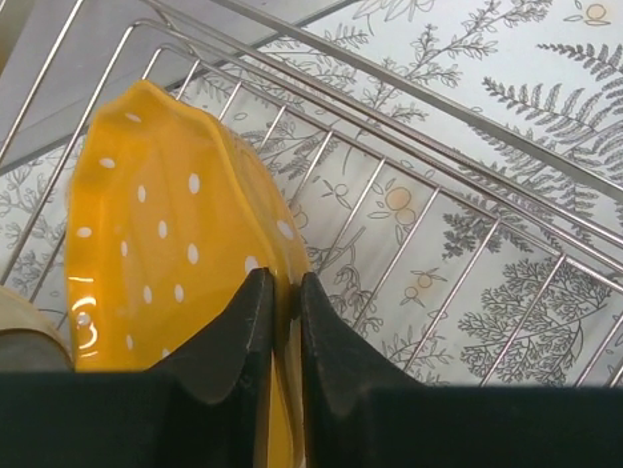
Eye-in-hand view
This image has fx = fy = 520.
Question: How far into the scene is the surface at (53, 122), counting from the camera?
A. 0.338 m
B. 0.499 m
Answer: A

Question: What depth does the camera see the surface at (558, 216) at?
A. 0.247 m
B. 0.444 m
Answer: A

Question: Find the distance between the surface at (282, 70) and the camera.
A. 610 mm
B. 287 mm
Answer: B

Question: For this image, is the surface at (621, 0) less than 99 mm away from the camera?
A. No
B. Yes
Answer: A

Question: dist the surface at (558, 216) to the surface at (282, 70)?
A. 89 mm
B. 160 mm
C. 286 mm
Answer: B

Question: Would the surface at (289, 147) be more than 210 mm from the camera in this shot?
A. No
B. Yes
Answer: B

